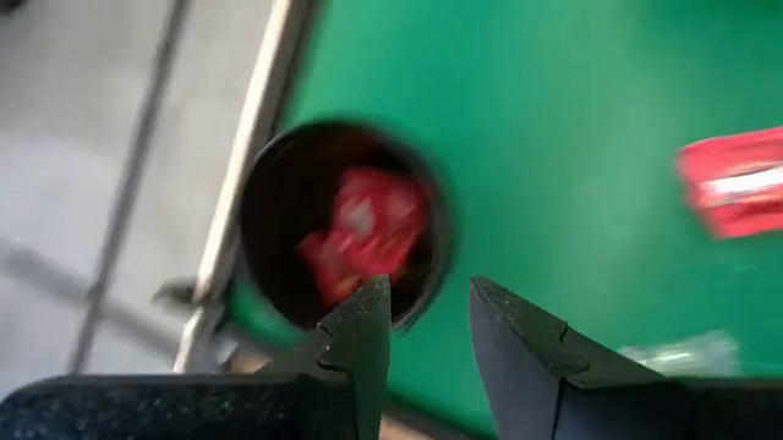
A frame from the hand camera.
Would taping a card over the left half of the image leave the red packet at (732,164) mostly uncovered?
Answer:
yes
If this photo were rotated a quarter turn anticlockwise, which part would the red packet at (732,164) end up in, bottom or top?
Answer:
top
